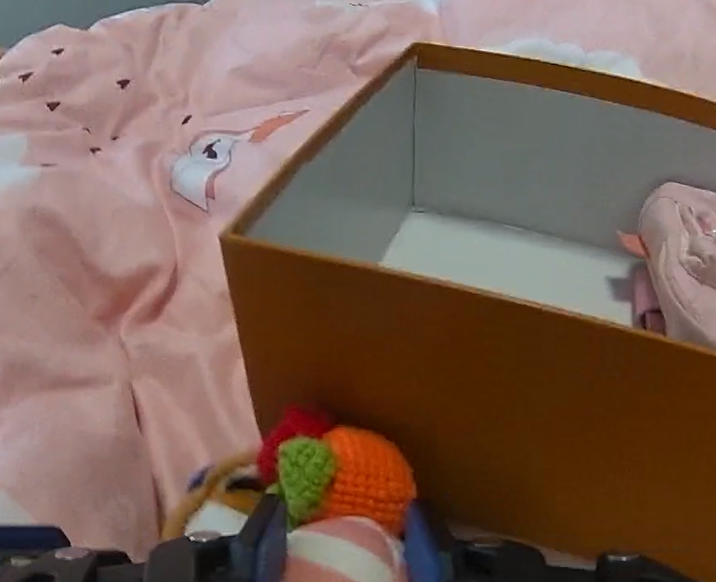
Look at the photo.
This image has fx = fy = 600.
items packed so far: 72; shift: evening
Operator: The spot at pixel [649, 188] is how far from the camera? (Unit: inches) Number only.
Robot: 13.1
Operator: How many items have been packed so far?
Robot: 72 items
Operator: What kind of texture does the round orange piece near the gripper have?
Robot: A knitted or crocheted texture
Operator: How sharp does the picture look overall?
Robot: It is a bit soft and slightly blurry, especially near the bottom edge.
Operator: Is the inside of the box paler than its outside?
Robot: Yes, the inside is much paler than the outside.
